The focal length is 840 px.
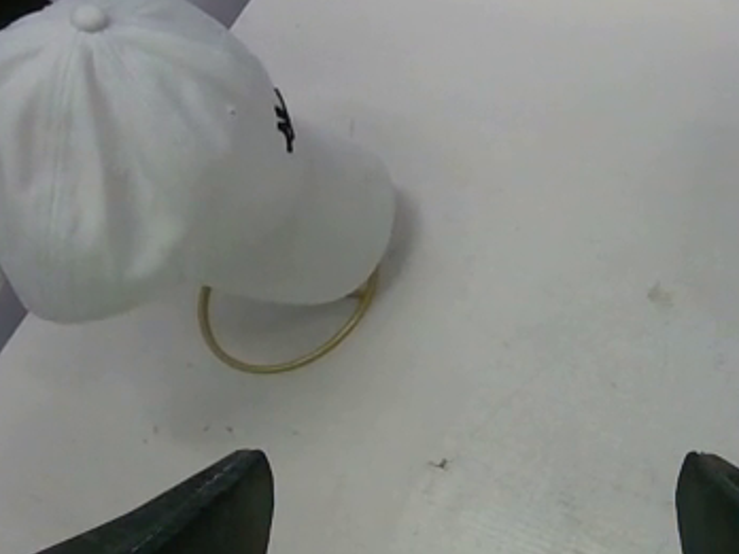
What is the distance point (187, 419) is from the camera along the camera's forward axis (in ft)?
1.978

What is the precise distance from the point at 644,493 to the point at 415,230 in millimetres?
256

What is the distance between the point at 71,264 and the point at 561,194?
32.0cm

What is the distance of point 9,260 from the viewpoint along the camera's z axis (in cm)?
44.5

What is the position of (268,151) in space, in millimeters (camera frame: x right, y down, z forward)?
(-53, -67, 470)

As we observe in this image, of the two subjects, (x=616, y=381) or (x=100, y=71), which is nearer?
(x=100, y=71)

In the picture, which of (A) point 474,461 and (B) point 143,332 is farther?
(B) point 143,332

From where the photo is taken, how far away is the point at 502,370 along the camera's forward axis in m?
0.525

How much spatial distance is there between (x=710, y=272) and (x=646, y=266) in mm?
40

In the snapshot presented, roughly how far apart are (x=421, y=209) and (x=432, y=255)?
44 mm

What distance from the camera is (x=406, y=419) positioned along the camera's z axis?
1.749 feet

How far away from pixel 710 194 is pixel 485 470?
234mm

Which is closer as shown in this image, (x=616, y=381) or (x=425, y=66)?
(x=616, y=381)

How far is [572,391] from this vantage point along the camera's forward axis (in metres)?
0.498

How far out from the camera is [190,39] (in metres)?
0.449

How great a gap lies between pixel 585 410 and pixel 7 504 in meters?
0.424

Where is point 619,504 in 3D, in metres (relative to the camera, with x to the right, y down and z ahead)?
(0.141, 0.128, 0.451)

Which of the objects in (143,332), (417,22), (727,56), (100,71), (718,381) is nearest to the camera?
(100,71)

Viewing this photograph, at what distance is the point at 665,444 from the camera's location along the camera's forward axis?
458 millimetres

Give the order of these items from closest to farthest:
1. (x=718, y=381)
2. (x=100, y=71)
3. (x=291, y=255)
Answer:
1. (x=100, y=71)
2. (x=718, y=381)
3. (x=291, y=255)

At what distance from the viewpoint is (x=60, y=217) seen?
0.428 meters

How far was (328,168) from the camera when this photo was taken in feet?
1.814

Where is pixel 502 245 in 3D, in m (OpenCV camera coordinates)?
(0.093, -0.022, 0.577)
